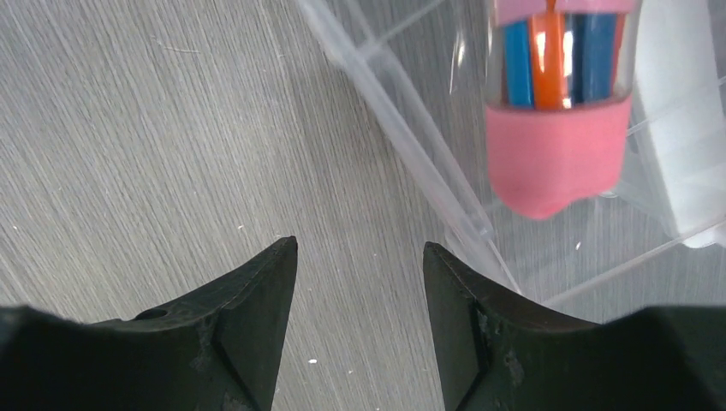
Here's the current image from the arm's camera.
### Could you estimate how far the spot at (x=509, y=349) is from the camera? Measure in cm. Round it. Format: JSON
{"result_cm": 6}

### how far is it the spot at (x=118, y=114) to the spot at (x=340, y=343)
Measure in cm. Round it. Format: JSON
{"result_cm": 20}

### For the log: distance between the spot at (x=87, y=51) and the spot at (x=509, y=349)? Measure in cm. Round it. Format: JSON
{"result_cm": 23}

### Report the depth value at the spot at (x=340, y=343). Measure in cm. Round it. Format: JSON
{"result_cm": 26}

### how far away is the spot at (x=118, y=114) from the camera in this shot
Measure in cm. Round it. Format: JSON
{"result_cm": 20}

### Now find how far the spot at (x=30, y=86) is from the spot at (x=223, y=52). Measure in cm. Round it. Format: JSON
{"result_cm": 10}

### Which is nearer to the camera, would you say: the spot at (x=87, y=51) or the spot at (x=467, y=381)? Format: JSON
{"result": "spot at (x=467, y=381)"}

